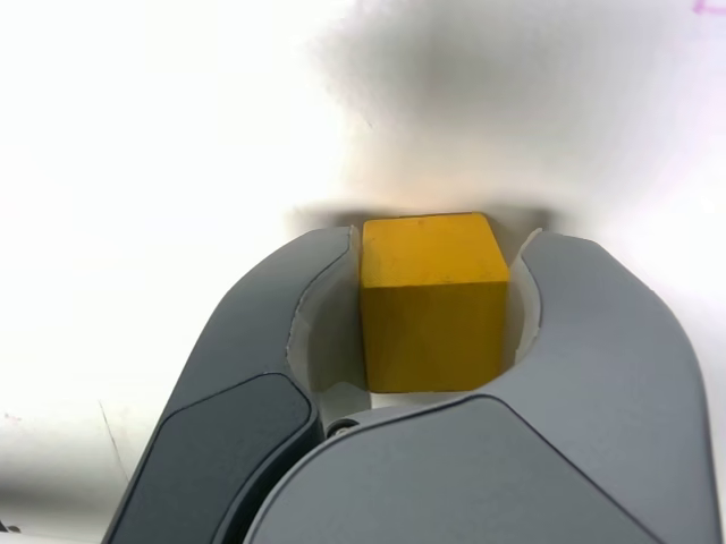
(1) For my depth test, please say which of the point at (559, 392) and the yellow cube at (435, 297) is the farther object.
Solution: The yellow cube at (435, 297).
(2) Guess how far the point at (183, 413) is from the lens.
Solution: Approximately 7.2 centimeters.
(3) Is the distance from the camera to the point at (568, 405) smaller than the distance from the camera to the point at (83, 112)?
Solution: Yes.
(4) What's the depth to the point at (633, 255)?
Solution: Approximately 15.5 centimeters.
(5) What's the depth of the point at (385, 181) in this frame?
Solution: Approximately 14.5 centimeters.
(6) How far into the scene is the point at (171, 224), counting from the camera?
Solution: Approximately 15.8 centimeters.
(7) Compute the norm of the vector from the point at (83, 112) to the yellow cube at (435, 297).
Solution: Approximately 12.3 centimeters.
